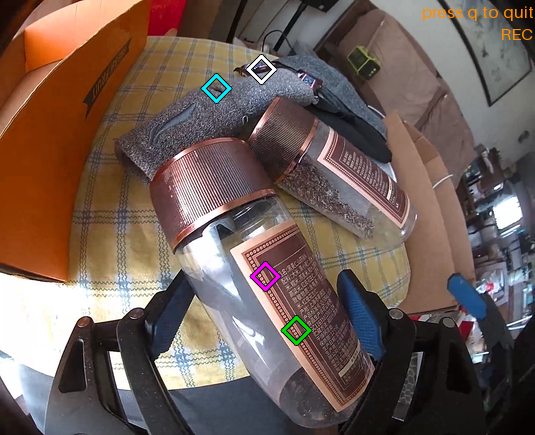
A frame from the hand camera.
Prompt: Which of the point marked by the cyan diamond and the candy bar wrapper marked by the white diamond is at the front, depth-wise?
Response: The point marked by the cyan diamond

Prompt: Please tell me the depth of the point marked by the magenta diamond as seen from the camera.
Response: About 7.3 centimetres

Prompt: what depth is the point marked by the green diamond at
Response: About 7.0 centimetres

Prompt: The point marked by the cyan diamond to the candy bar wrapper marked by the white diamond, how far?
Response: About 11.1 centimetres

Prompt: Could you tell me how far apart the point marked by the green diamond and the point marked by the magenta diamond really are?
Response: About 2.5 centimetres

